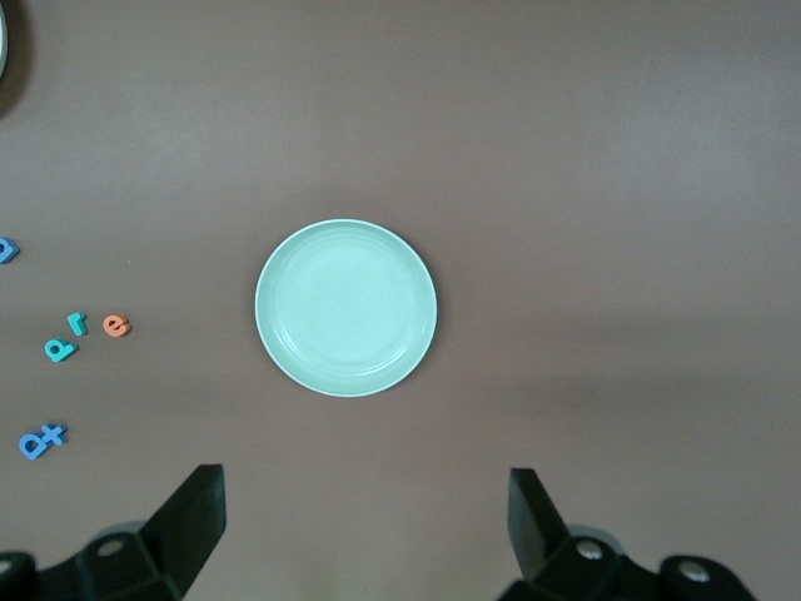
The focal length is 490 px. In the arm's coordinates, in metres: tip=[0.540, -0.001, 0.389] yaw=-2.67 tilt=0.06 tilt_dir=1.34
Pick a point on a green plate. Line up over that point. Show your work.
Green plate: at (346, 297)
Spot straight below the gripper: (403, 300)
Offset right in the picture ≈ -0.064 m
Offset up in the picture ≈ 0.004 m
Picture right, in the arm's axes = (cos(yaw), sin(yaw)) = (cos(-2.67), sin(-2.67)) = (-0.891, -0.454)
Picture up, in the arm's axes = (-sin(yaw), cos(yaw)) = (0.454, -0.891)
Move = offset right × picture right + offset up × picture up = -0.064 × (-0.891, -0.454) + 0.004 × (0.454, -0.891) = (0.059, 0.025) m
New position = tip + move = (0.540, -0.001) + (0.059, 0.025) = (0.599, 0.024) m
Length of the move = √(0.059² + 0.025²) = 0.064 m
Lined up to begin with (within 0.02 m)? 0.064 ≥ 0.02, so no
